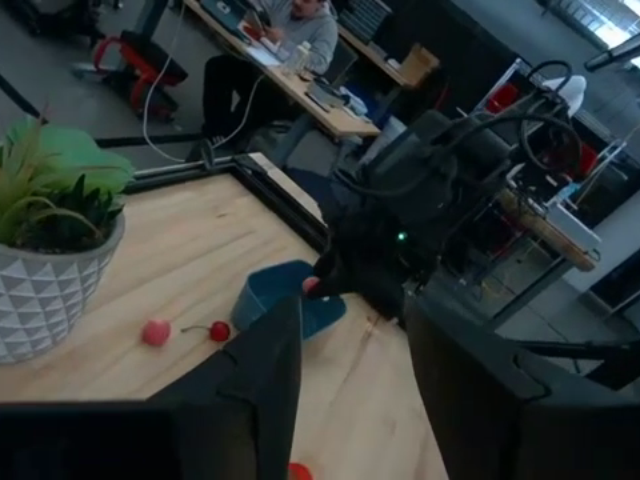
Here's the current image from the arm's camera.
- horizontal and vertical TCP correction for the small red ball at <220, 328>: 4.8 in to the left, 8.2 in down
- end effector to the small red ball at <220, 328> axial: 13.5 in
